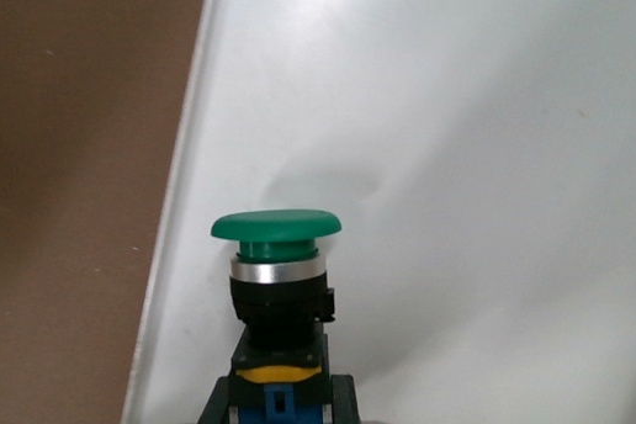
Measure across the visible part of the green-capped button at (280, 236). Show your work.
True size ≈ 3.0 cm
Edges: (213, 236), (324, 236)
Size in pixels = 324 − 213 = 111 px
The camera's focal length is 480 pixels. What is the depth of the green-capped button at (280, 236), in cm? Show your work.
Depth = focal length × true size ÷ size in pixels = 480 × 3.0 ÷ 111 = 13.0 cm
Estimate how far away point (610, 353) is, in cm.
18.6
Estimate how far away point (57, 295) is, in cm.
25.9
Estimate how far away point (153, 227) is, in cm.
25.4
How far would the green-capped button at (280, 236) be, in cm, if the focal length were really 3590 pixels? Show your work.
Depth = focal length × true size ÷ size in pixels = 3590 × 3.0 ÷ 111 = 97.0 cm
